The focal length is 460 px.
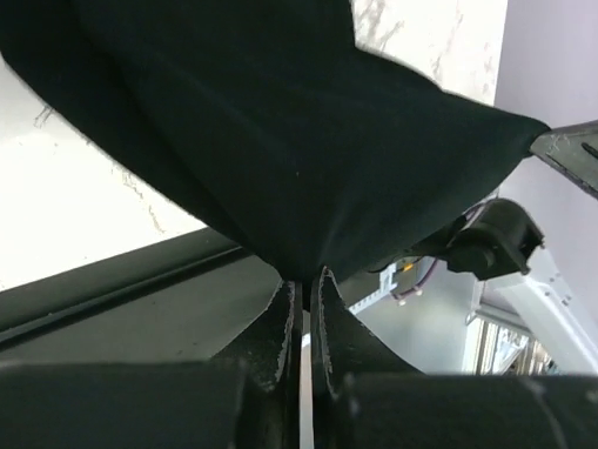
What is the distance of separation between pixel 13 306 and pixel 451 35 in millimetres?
540

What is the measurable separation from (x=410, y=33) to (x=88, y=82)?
36.5cm

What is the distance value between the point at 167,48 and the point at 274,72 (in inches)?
2.43

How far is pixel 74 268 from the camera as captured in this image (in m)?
0.30

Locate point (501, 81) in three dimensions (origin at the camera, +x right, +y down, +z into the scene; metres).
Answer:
(0.341, -0.241, 0.762)

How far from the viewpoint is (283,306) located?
109 mm

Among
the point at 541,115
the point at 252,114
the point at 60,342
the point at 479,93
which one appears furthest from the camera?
the point at 541,115

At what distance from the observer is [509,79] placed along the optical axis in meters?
0.75

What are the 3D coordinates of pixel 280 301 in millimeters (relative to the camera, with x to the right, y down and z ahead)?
(-5, 19, 113)

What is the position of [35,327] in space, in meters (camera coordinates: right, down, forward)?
(-0.162, 0.063, 0.286)

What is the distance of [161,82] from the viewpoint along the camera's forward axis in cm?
24.0

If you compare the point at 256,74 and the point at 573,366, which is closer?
the point at 256,74

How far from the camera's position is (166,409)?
0.03m

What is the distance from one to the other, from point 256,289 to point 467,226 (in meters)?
0.25

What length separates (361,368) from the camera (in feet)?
0.24

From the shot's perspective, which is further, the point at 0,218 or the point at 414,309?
the point at 414,309

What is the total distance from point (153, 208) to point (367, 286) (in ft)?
1.02

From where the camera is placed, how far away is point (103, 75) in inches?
10.02

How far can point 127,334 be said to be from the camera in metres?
0.33

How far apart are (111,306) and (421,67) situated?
41.9 cm

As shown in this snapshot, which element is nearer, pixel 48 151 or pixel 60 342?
pixel 48 151

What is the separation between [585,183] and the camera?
32.2cm

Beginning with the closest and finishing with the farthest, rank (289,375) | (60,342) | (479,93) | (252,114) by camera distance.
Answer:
(289,375) < (252,114) < (60,342) < (479,93)
